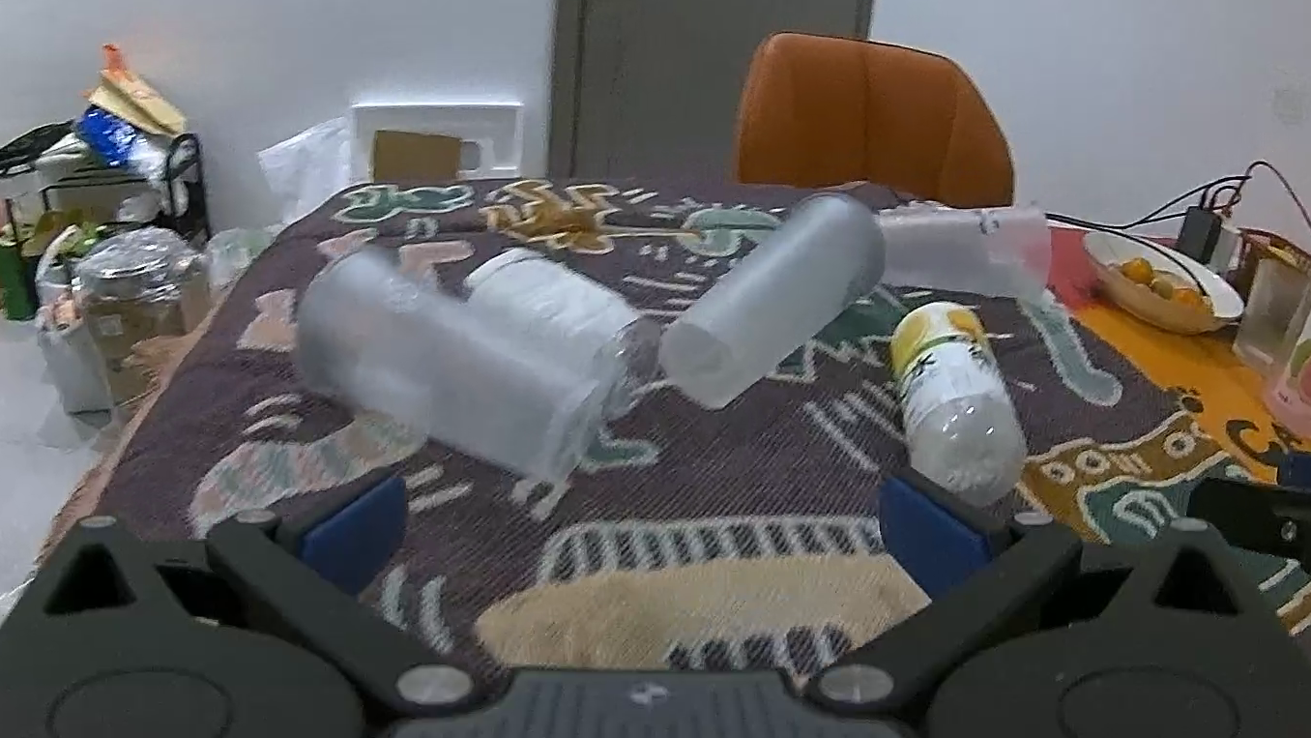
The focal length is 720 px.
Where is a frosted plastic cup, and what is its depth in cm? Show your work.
Pixel: (823, 261)
Edge pixels: (740, 262), (809, 337)
Size in pixels = √((809 - 740)² + (337 - 262)²) = 102 px
True size ≈ 6.4 cm
Distance = focal length · true size / size in pixels = 720 · 6.4 / 102 = 45.2 cm
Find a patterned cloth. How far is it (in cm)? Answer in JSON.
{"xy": [710, 541], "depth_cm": 31.0}
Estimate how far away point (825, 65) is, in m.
0.970
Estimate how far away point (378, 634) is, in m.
0.066
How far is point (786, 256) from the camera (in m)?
0.440
